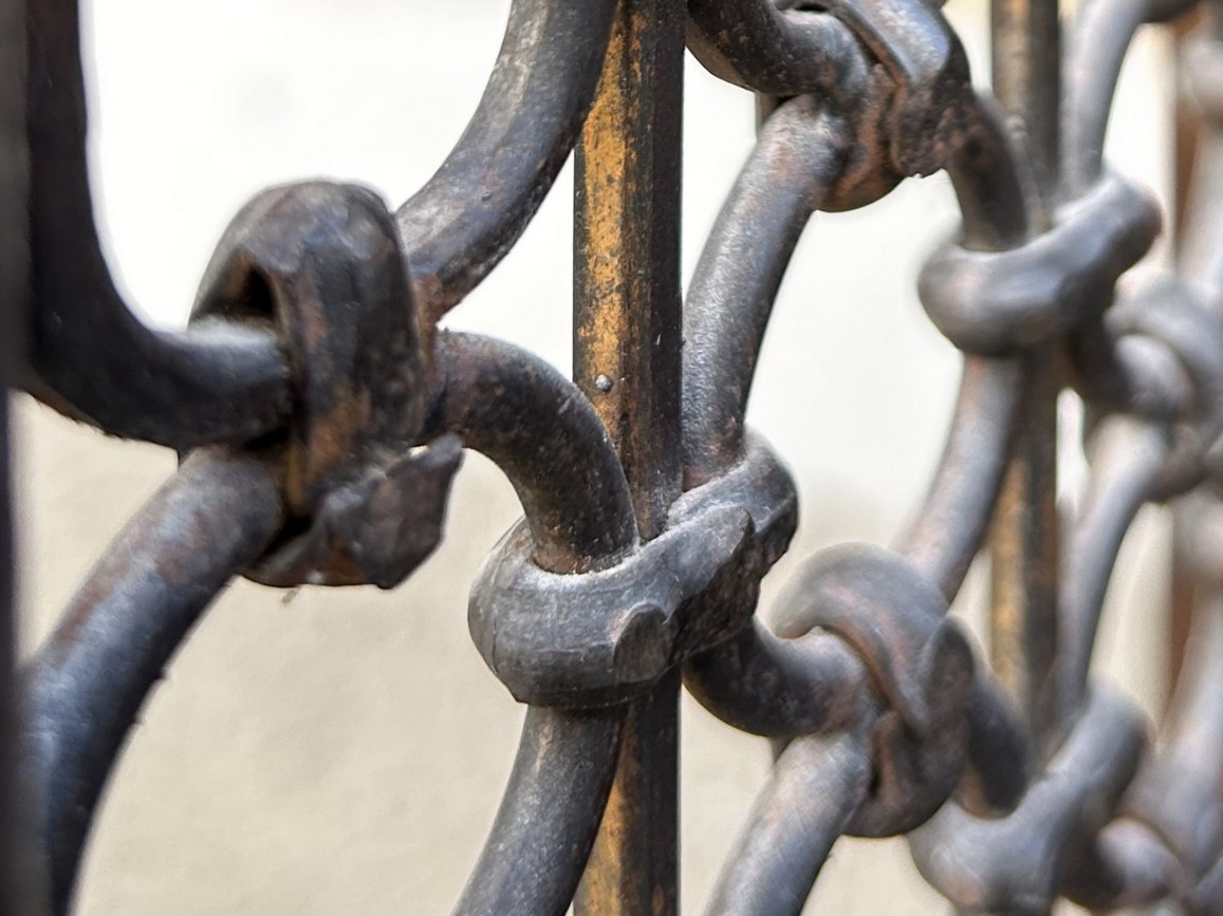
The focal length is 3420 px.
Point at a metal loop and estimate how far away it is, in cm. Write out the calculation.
Position in the image: (340, 380)
Edges: (300, 185), (385, 586)
Apparent size = sqrt((385 - 300)^2 + (586 - 185)^2) = 410 px
Real size: about 4.4 cm
Depth = focal length * real size / apparent size = 3420 * 4.4 / 410 = 36.7 cm
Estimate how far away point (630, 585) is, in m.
0.412
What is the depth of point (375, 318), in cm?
36.4
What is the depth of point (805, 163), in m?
0.458
